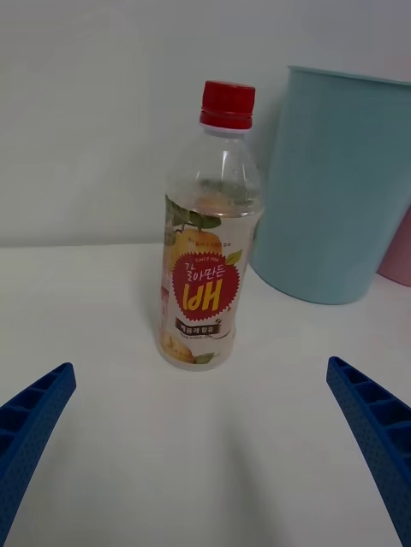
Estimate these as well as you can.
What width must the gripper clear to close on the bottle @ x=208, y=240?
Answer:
61 mm
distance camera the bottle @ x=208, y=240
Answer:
216 mm
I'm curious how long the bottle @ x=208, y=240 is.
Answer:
206 mm
